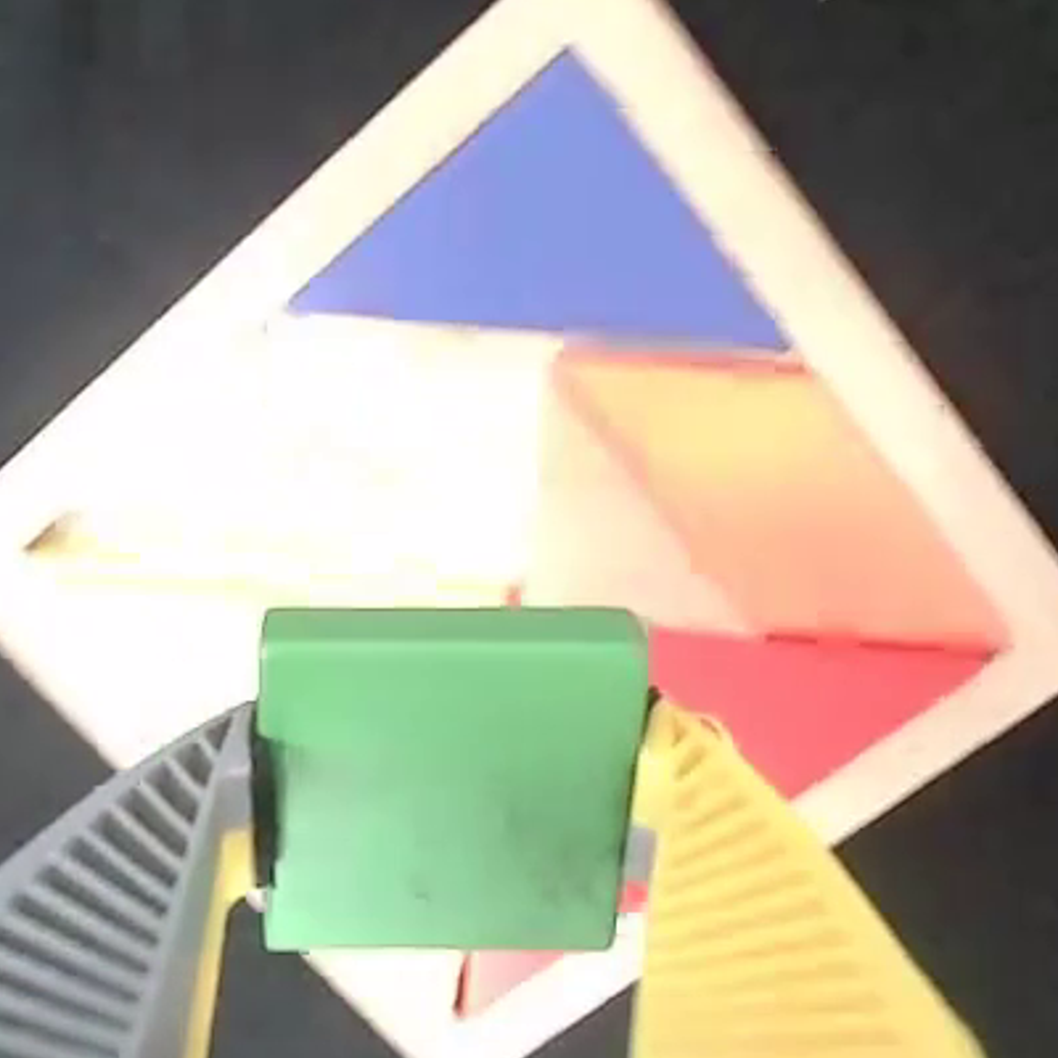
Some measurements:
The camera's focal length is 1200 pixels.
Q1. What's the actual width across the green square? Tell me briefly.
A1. Best guess: 3.7 cm.

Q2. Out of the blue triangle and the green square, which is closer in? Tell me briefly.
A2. Should be the green square.

